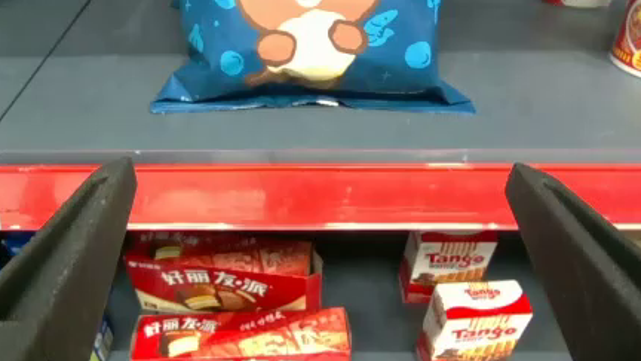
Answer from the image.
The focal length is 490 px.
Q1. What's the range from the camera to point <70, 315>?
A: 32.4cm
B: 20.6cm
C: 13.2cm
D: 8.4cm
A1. D

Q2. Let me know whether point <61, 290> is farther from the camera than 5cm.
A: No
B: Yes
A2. B

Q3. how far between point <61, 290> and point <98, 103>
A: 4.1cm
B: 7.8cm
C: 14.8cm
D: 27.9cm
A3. D

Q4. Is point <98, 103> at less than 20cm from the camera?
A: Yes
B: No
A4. B

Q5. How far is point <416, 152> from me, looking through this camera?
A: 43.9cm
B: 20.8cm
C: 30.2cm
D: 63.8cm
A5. C

